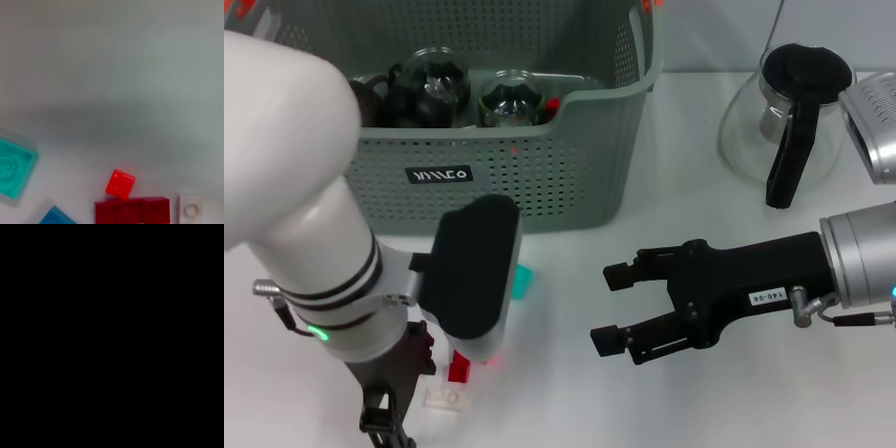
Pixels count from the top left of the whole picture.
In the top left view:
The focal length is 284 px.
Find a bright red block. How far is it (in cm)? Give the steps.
Location: (120, 183)
Edges: (115, 196), (125, 172)
Apparent size = sqrt((125 - 115)**2 + (196 - 172)**2) = 26 px
Actual size ~ 1.7 cm
Distance from the camera = focal length * actual size / apparent size = 284 * 1.7 / 26 = 18.6 cm
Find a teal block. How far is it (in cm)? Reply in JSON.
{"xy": [14, 170], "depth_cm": 19.1}
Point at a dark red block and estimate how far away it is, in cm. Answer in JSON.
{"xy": [131, 211], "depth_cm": 18.9}
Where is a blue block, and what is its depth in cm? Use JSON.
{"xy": [53, 217], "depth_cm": 18.7}
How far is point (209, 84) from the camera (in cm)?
20.6
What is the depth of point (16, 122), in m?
0.20
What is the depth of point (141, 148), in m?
0.20
